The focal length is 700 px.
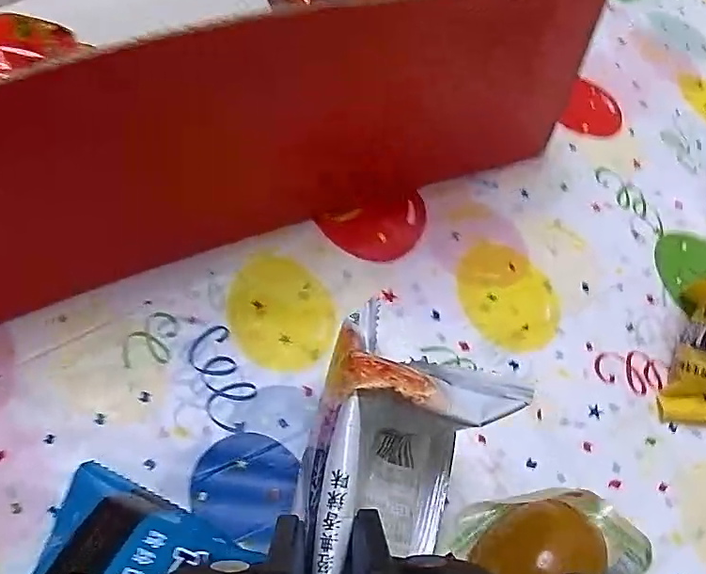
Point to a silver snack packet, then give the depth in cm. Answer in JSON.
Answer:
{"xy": [381, 460], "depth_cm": 15.5}

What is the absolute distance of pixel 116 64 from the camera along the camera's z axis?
0.514ft

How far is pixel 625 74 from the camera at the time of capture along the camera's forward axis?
1.102ft

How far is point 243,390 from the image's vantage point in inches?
8.84

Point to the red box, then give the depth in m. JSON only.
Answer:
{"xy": [183, 149], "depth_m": 0.196}

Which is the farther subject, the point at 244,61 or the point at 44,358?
the point at 44,358

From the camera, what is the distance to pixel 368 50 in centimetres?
19.0

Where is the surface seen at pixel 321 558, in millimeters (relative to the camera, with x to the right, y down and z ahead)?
(-6, 54, 132)

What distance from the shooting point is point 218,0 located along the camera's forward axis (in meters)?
0.334

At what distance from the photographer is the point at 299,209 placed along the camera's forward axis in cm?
25.3

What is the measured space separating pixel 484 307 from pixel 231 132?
0.110 m

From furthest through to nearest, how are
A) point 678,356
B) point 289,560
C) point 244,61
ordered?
1. point 678,356
2. point 244,61
3. point 289,560

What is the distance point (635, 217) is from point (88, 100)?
0.222 metres

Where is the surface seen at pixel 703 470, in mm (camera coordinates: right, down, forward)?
(127, 63, 225)

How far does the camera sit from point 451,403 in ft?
0.505

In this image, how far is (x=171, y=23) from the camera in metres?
0.321

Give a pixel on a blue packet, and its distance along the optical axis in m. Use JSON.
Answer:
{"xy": [136, 543], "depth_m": 0.165}

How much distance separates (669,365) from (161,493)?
0.188m

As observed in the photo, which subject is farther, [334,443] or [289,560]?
[334,443]

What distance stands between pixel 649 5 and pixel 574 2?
0.720ft
